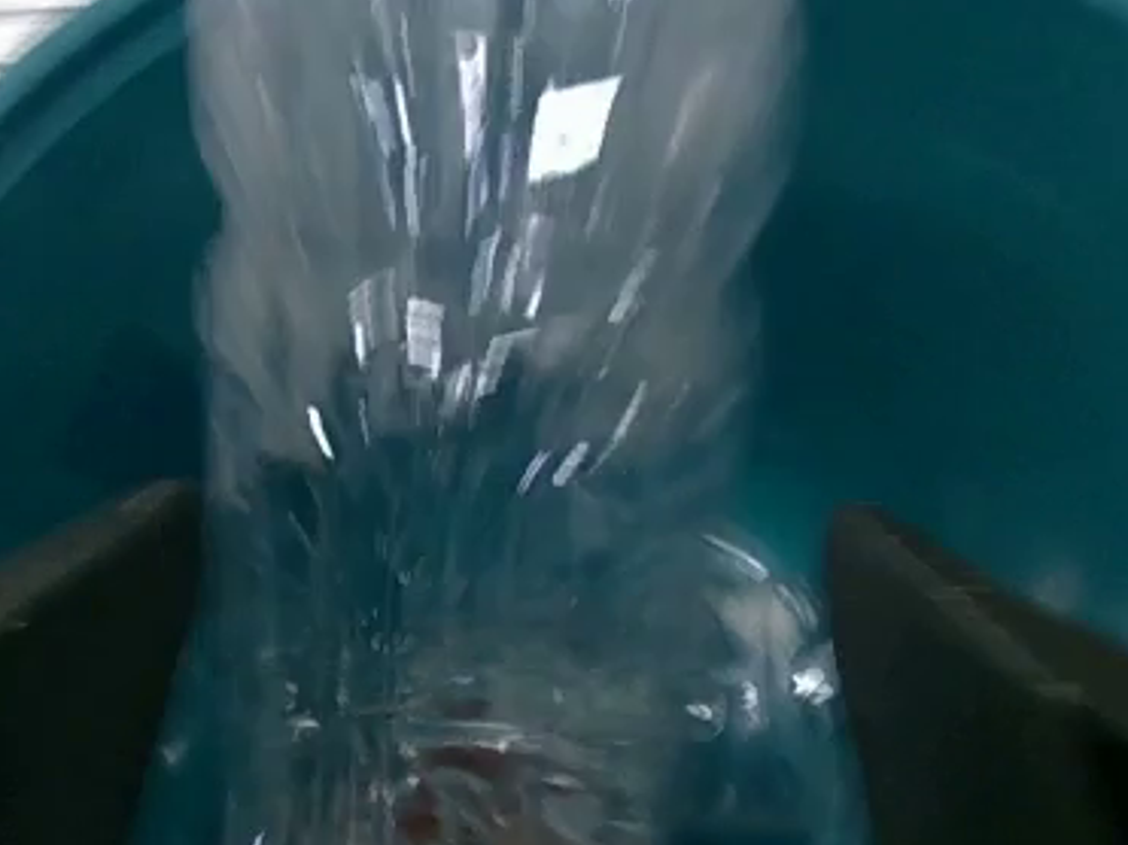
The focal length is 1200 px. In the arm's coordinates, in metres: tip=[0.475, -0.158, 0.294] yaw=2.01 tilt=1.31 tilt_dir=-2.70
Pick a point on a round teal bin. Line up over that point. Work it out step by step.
Round teal bin: pixel (1102, 320)
Going straight down, the gripper lands at: (544, 779)
Offset right in the image ≈ 0.104 m
Offset up in the image ≈ 0.054 m
Image right, in the arm's axes = (cos(yaw), sin(yaw)) = (cos(2.01), sin(2.01)) = (-0.425, 0.905)
Image up, in the arm's axes = (-sin(yaw), cos(yaw)) = (-0.905, -0.425)
Move = offset right · image right + offset up · image up = 0.104 · (-0.425, 0.905) + 0.054 · (-0.905, -0.425) = (-0.093, 0.071) m
New position = tip + move = (0.475, -0.158) + (-0.093, 0.071) = (0.382, -0.087) m
Distance to move = √((-0.093)² + 0.071²) = 0.117 m
Lined up before moving (within 0.02 m)? 0.117 ≥ 0.02, so no
